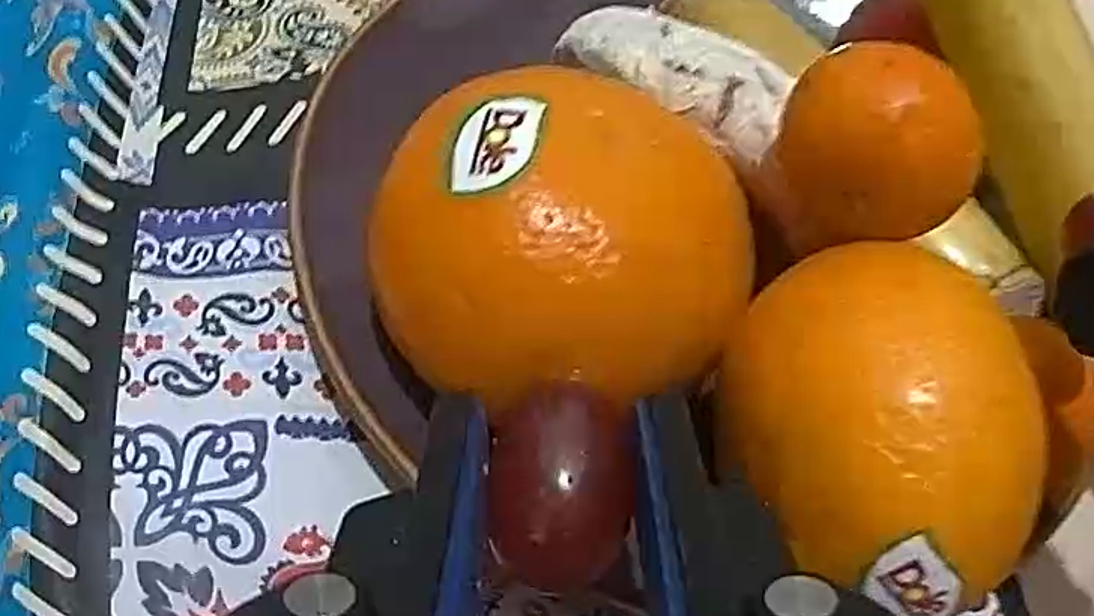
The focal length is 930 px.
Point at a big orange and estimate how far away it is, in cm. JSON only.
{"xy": [559, 226], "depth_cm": 13.7}
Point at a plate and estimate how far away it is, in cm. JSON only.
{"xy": [484, 15], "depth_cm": 22.9}
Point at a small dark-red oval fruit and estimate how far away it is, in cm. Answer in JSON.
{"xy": [559, 449], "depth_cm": 11.2}
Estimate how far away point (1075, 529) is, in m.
0.171
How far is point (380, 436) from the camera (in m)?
0.149
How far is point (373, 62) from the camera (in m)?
0.206
